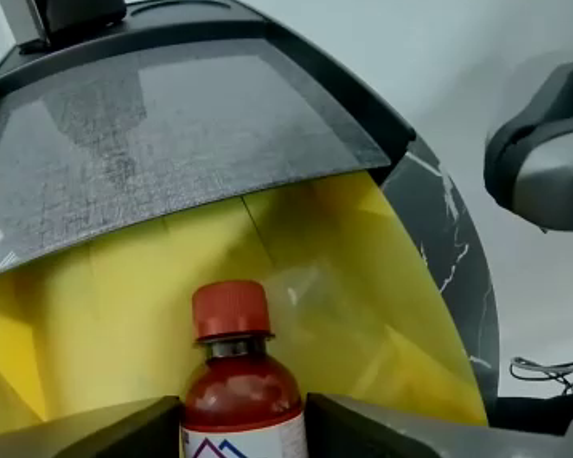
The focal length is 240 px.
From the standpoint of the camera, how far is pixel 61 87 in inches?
3.90

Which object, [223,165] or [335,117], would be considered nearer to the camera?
[223,165]

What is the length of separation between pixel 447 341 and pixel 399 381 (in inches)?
1.62

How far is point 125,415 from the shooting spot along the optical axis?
4.8 centimetres

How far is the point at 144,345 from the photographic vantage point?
0.094m

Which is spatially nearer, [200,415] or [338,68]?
[200,415]

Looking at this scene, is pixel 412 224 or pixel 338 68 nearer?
pixel 338 68

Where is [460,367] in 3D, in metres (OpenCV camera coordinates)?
(0.080, 0.058, 0.087)

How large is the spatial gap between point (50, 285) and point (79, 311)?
2.5 cm

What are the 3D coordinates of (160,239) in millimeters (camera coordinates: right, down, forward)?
(-70, 4, 124)

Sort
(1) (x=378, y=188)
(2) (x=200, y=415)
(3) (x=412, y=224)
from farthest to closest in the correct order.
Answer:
(3) (x=412, y=224), (1) (x=378, y=188), (2) (x=200, y=415)

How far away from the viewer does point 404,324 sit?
0.381 feet

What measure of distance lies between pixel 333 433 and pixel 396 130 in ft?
0.396

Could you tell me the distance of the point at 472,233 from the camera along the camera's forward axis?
0.203 m

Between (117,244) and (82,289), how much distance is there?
32 mm

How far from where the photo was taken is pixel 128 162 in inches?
3.10

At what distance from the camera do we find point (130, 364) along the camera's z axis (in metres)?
0.088

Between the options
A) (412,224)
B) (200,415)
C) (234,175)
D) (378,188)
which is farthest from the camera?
(412,224)

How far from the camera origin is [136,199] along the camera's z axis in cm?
7.1

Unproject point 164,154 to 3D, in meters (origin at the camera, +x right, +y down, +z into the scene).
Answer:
(-0.045, -0.029, 0.084)

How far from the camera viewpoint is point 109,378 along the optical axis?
81 millimetres

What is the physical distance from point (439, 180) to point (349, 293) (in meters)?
0.171

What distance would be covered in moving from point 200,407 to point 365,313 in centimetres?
10.2
